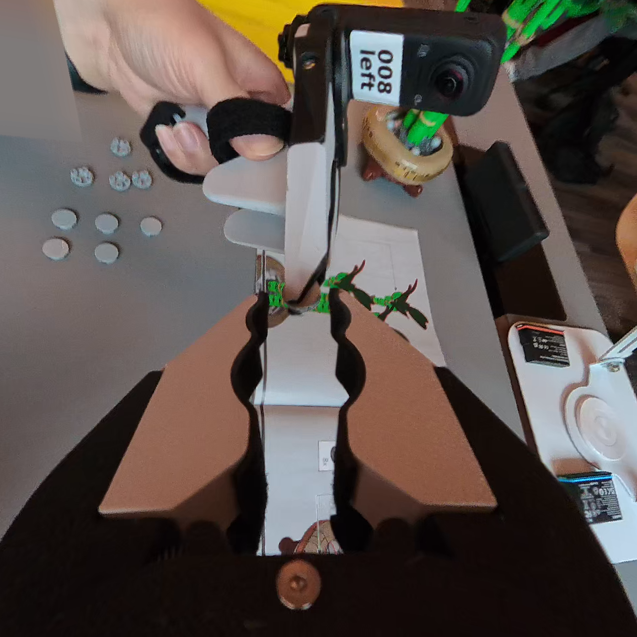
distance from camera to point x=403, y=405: 84 mm
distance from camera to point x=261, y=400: 272 mm
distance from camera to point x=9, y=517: 195 mm
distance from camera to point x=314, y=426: 276 mm
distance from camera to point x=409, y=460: 72 mm
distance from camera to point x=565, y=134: 2077 mm
